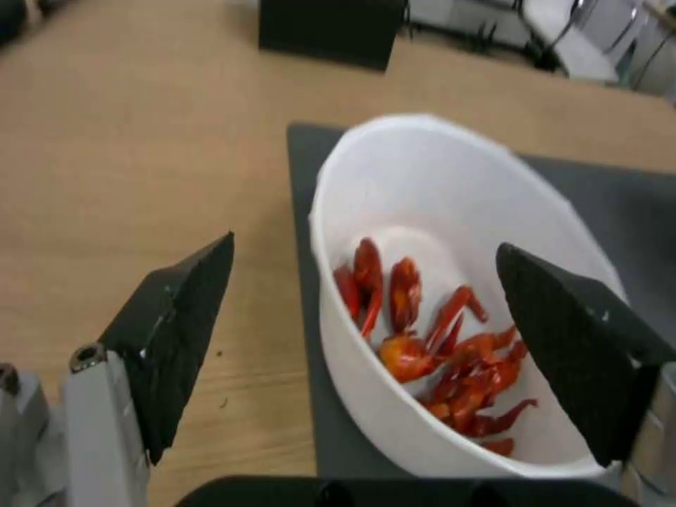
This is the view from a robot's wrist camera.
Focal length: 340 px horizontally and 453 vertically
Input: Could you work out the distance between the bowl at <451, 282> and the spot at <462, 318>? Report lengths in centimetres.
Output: roughly 3.6 cm
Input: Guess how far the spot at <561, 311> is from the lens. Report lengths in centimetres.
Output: roughly 9.0 cm
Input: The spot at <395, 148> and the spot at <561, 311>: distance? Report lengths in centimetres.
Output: roughly 21.2 cm
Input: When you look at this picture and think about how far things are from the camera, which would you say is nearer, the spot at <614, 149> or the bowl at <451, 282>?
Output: the bowl at <451, 282>
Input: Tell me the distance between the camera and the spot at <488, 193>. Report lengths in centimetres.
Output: roughly 30.5 cm
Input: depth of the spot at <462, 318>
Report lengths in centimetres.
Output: roughly 29.7 cm
